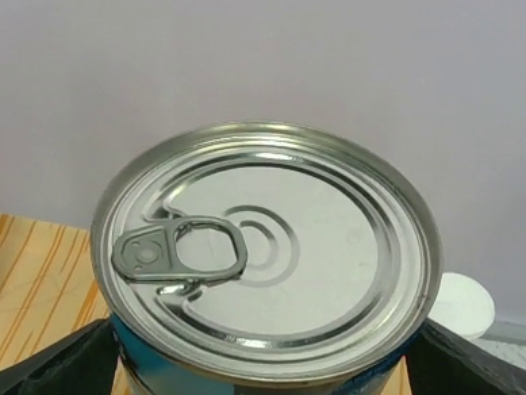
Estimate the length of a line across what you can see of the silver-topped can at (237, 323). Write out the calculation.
True size ~ 7.6 cm
Edges: (124, 357), (439, 265)
Size in the image = sqrt((439 - 124)**2 + (357 - 265)**2) = 328 px
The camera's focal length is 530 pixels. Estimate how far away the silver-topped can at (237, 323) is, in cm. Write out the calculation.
Distance from the camera = focal length * true size / size in the image = 530 * 7.6 / 328 = 12.3 cm
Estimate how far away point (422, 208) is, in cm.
13.2
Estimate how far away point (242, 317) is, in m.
0.112
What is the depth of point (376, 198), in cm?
13.4
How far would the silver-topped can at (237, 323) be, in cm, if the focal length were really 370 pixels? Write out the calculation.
Distance from the camera = focal length * true size / size in the image = 370 * 7.6 / 328 = 8.6 cm
